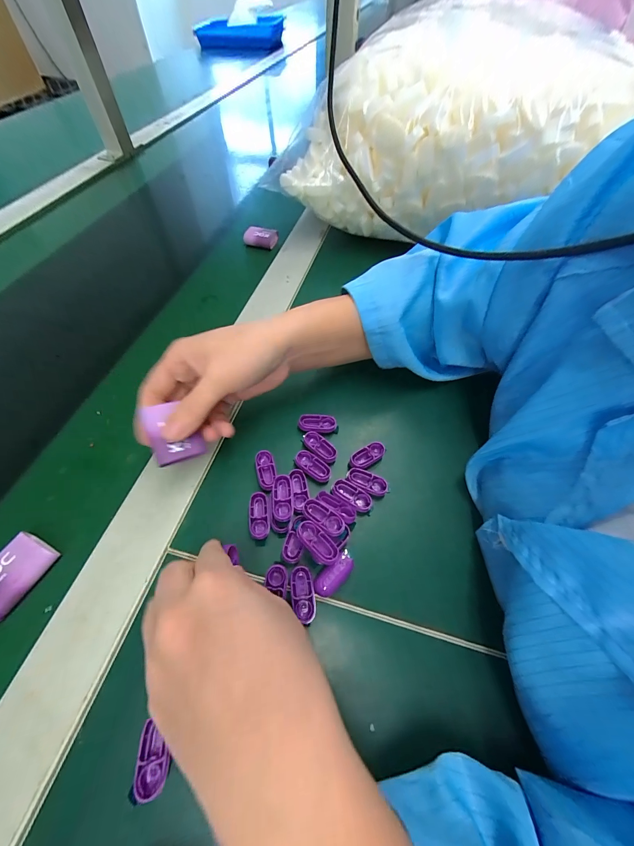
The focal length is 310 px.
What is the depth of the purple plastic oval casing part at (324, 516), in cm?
23.0
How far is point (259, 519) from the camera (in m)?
0.23
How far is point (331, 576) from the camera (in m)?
0.21
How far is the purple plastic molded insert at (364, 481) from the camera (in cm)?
25.3
